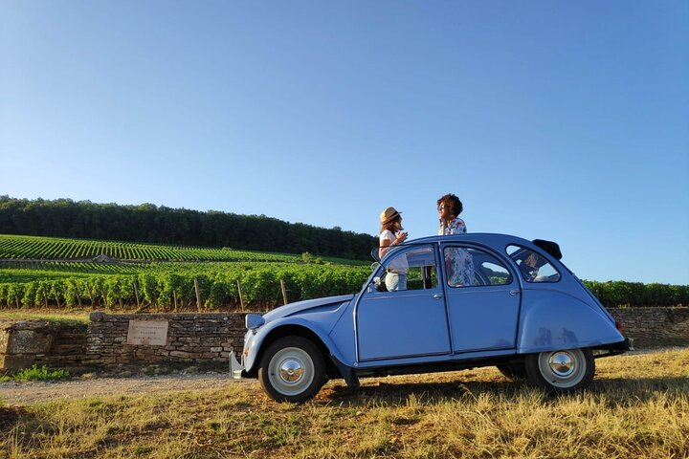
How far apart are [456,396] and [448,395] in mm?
126

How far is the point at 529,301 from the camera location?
5336mm

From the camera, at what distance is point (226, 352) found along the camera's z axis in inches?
513

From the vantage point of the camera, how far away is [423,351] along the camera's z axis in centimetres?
521

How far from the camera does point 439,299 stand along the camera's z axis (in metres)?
5.32

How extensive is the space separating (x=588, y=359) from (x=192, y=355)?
33.4 ft

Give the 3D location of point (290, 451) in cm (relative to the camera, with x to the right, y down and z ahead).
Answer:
(-43, 178, 393)

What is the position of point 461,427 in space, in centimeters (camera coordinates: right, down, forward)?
(99, 167, 414)

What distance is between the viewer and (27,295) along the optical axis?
83.2ft

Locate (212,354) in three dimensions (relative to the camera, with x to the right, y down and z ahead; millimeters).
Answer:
(-3458, 3282, 12938)

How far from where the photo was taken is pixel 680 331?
21.5m

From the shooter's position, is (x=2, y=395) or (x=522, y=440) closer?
(x=522, y=440)

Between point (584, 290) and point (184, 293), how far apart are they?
14344 millimetres

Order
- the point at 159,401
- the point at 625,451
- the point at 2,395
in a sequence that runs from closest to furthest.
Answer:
the point at 625,451 → the point at 159,401 → the point at 2,395

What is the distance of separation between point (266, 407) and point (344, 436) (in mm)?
1309

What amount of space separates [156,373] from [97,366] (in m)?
1.82

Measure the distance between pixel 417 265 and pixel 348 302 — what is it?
2.93 feet

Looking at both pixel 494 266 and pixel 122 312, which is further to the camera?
pixel 122 312

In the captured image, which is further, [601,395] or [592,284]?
[592,284]

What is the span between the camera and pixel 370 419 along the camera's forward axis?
182 inches

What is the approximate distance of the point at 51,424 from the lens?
15.7 feet

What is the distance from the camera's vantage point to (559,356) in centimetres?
534

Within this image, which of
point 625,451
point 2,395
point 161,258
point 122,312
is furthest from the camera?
point 161,258
